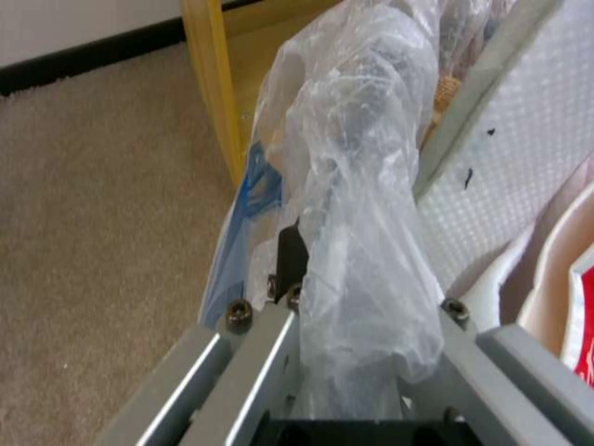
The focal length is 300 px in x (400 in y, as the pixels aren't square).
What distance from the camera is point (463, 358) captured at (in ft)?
0.243

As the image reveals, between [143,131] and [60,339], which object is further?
[143,131]

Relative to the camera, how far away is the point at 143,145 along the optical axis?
617 mm

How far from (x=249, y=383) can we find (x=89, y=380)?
456 mm

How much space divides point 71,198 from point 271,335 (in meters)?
0.626

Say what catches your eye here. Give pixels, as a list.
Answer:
- bag (359, 185)

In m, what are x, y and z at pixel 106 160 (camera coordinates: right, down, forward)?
(-0.378, -0.090, 0.597)

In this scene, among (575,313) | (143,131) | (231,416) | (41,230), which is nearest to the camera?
(231,416)

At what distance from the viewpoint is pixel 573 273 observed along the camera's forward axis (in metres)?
0.126

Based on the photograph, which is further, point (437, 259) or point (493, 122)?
point (437, 259)

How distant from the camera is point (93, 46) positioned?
2.326ft

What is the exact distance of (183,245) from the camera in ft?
1.663

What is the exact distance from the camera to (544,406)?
6.7cm

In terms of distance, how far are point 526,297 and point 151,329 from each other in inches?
17.65

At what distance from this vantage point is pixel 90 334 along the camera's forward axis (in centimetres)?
43.6

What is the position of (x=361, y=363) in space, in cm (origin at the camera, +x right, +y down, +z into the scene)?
(1.7, 2.9, 8.1)

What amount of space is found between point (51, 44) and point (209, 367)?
866 millimetres

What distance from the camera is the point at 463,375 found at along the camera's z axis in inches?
2.75
